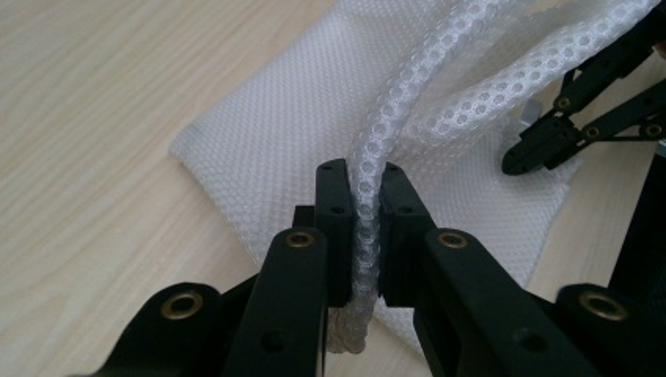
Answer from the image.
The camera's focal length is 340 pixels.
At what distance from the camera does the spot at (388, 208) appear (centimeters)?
Close to 8.5 centimeters.
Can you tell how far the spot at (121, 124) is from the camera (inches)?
Its depth is about 8.5 inches.
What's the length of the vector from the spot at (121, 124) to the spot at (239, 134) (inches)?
Roughly 3.1 inches in a straight line.
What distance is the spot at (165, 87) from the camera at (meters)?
Looks like 0.229 meters.
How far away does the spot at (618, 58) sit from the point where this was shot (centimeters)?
Somewhere near 16.4 centimeters.
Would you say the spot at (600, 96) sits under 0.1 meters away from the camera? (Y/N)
N
